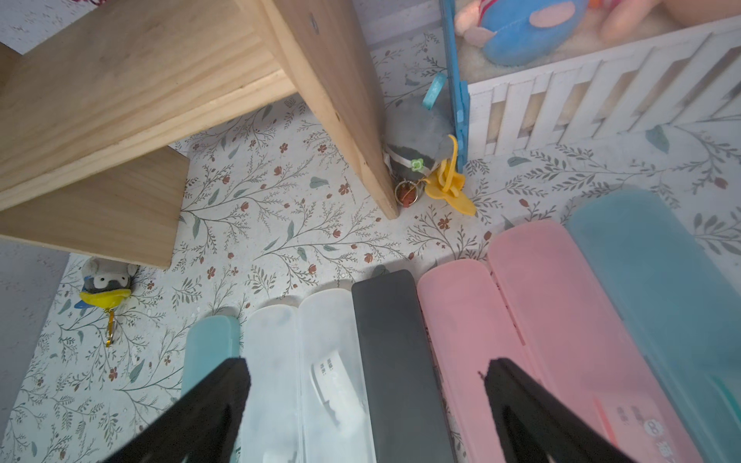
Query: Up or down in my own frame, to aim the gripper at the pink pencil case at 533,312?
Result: down
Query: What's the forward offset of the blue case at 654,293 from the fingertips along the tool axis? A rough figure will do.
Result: 112mm
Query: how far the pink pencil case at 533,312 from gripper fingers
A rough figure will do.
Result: 217mm
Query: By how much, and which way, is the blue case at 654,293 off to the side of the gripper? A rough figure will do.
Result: right by 243mm
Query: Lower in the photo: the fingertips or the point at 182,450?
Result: the point at 182,450
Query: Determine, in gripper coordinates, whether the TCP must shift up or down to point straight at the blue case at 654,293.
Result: down
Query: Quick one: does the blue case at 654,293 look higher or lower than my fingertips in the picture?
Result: higher
